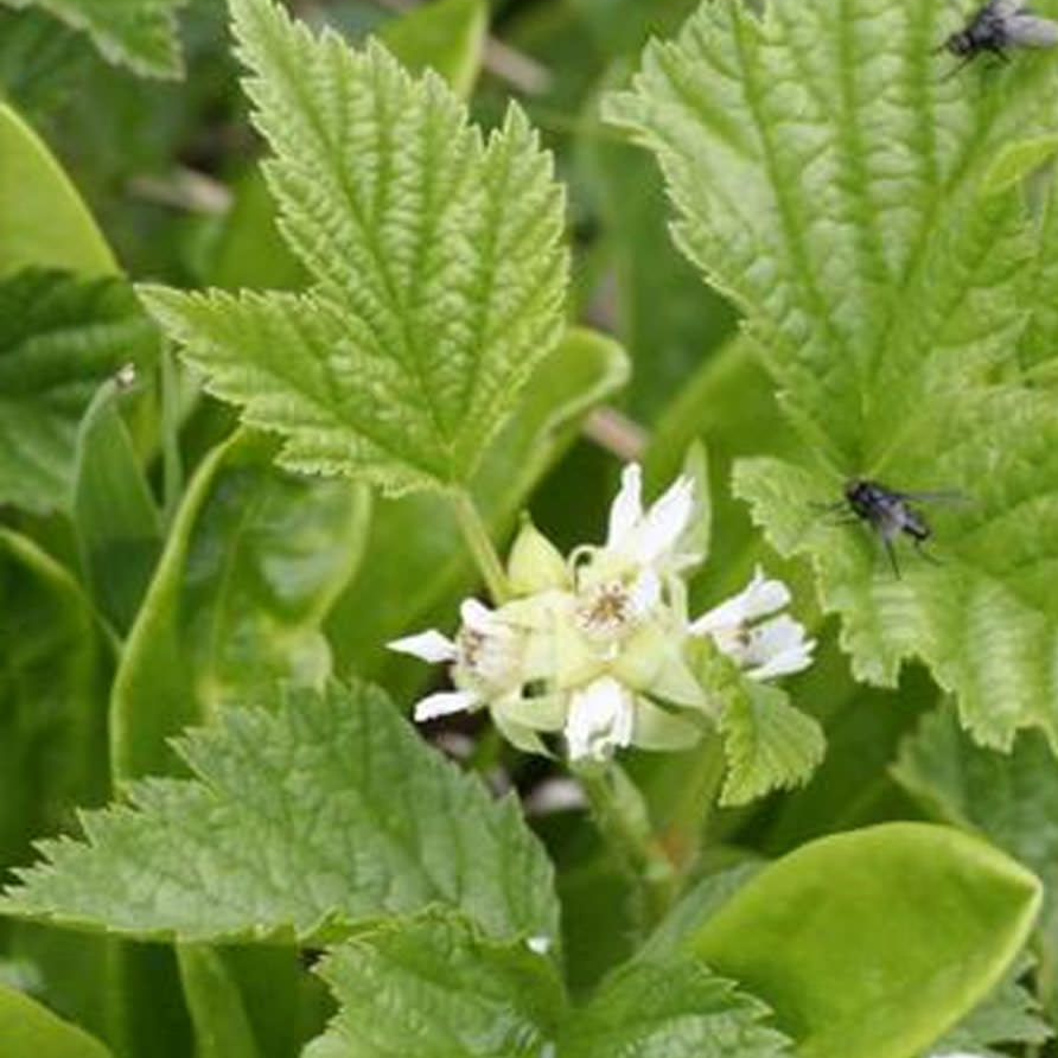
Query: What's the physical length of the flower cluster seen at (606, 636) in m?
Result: 0.029 meters
